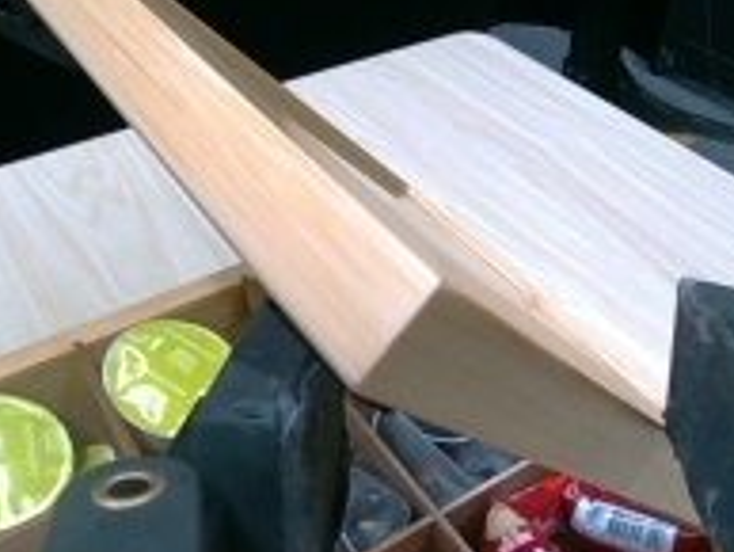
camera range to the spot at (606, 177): 53.0 centimeters
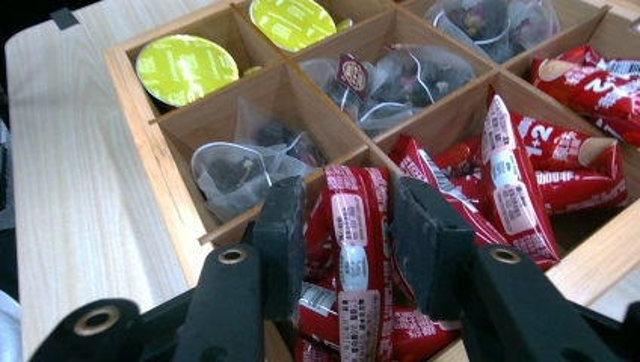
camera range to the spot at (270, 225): 6.9 centimeters
